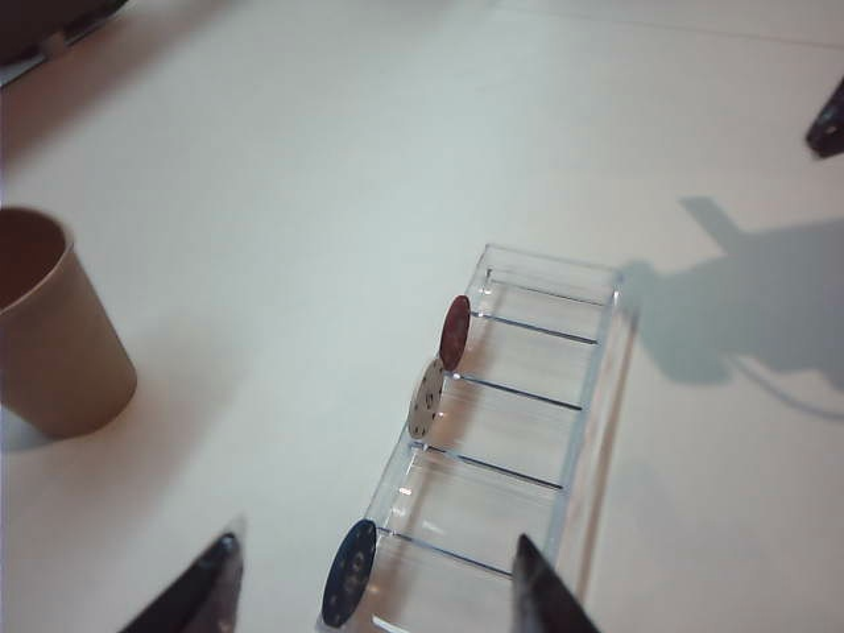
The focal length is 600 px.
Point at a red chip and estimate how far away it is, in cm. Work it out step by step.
Position in the image: (455, 329)
Edge pixels: (448, 370), (460, 296)
Size in pixels = √((460 − 448)² + (370 − 296)²) = 75 px
True size ≈ 3.7 cm
Depth = focal length × true size ÷ size in pixels = 600 × 3.7 ÷ 75 = 29.6 cm
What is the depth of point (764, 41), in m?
0.509
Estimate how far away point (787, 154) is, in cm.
40.6
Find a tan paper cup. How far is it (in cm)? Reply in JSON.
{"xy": [69, 379], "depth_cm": 26.5}
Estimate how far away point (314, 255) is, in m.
0.371
